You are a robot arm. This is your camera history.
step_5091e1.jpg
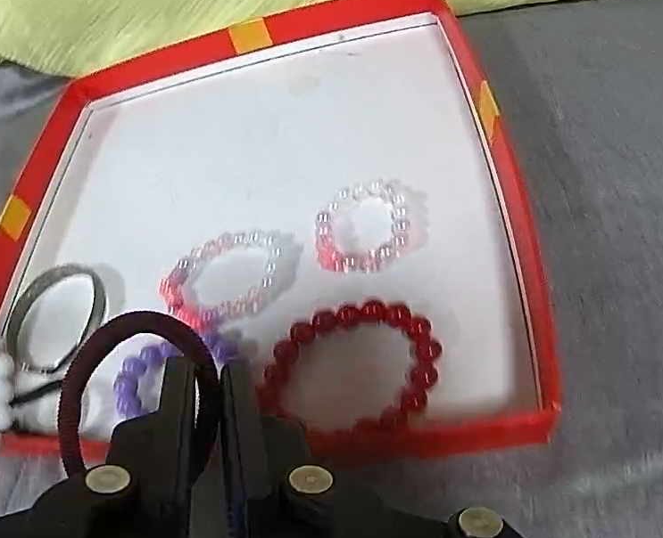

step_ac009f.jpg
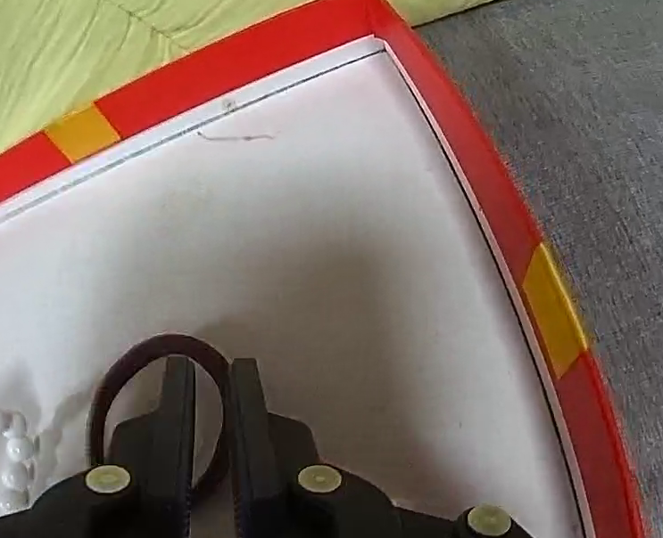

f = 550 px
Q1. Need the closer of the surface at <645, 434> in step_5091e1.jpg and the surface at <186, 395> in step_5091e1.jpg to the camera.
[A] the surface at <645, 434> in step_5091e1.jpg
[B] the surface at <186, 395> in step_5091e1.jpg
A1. [B]

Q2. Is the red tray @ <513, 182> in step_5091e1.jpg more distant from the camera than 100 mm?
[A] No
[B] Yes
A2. [B]

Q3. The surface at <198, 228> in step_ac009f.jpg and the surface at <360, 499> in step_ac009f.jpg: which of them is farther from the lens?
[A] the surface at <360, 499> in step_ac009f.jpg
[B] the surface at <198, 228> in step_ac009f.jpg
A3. [B]

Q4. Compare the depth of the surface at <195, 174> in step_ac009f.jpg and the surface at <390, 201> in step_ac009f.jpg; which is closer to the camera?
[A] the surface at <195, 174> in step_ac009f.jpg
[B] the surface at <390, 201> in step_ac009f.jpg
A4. [B]

